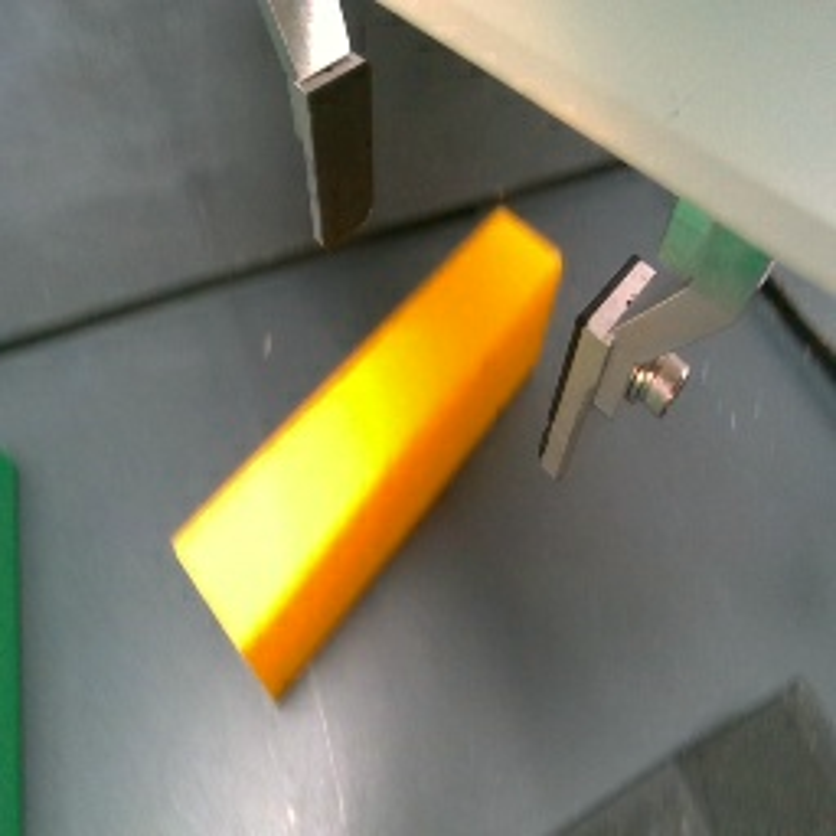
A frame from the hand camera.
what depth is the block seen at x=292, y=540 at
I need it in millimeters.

140mm

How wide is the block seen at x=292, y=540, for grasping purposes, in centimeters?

5.3cm

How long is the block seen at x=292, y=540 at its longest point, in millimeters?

149mm

